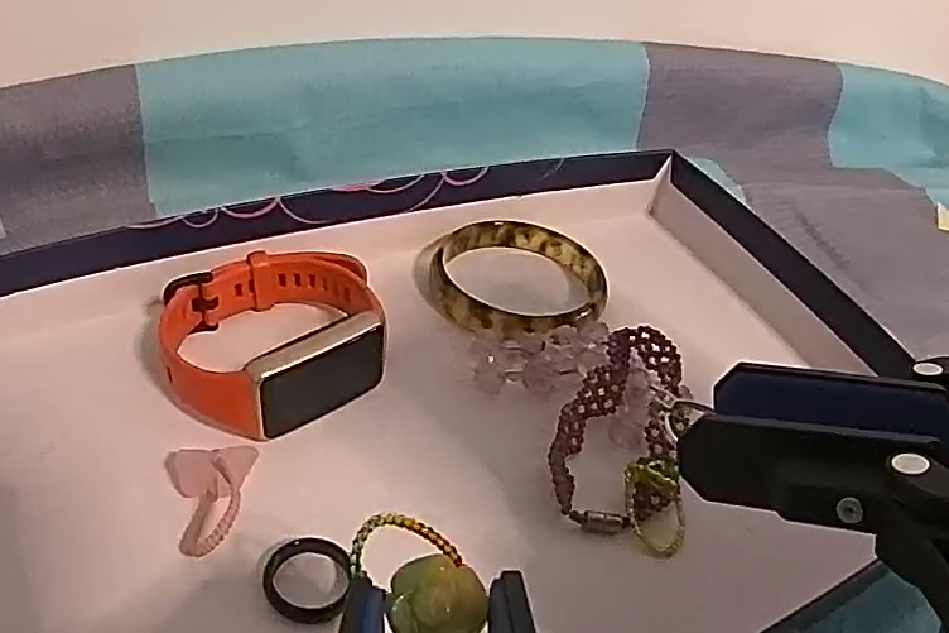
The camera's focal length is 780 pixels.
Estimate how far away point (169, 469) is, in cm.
19.6
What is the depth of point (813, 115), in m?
0.43
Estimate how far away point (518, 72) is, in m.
0.34
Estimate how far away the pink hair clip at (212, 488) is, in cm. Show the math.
Actual size ≈ 2.4 cm
Opposite edges: (210, 449), (217, 547)
Size in pixels = √((217 − 210)² + (547 − 449)²) = 98 px
Depth = focal length × actual size ÷ size in pixels = 780 × 2.4 ÷ 98 = 19.1 cm
